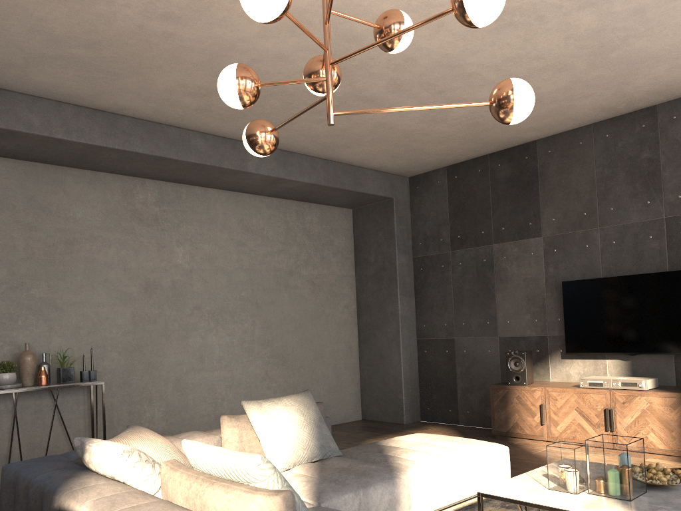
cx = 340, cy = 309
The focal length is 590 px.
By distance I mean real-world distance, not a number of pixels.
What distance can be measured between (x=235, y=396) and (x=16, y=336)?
88.5 inches

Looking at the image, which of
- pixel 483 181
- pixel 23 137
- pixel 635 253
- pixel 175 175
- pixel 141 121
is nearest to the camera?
pixel 23 137

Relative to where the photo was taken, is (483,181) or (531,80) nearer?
(531,80)

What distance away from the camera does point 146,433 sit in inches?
121

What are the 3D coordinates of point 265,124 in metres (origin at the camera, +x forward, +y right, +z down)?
(2.99, -0.38, -0.94)

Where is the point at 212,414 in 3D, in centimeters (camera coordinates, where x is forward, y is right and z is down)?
(617, -134, 110)

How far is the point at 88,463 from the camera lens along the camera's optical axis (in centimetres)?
255

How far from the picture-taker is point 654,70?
178 inches

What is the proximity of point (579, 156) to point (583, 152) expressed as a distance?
0.05m

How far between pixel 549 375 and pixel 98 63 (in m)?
4.90

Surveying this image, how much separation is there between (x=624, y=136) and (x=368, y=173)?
8.95 feet

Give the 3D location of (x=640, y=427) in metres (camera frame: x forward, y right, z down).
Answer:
(4.87, 2.49, 0.98)

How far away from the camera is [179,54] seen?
3.93 m

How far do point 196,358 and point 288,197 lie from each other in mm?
2183

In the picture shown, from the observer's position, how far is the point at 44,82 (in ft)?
14.0

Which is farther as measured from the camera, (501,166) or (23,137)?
(501,166)

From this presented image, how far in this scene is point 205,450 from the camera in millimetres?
2111

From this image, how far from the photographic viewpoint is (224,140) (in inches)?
220

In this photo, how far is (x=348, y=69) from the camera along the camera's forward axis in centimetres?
427

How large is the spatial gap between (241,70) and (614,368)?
4.55 m

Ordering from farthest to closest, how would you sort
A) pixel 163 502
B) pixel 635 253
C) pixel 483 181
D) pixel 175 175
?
pixel 483 181 → pixel 175 175 → pixel 635 253 → pixel 163 502

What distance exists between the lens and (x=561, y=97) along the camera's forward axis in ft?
16.4

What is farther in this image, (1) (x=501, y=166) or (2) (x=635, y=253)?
(1) (x=501, y=166)
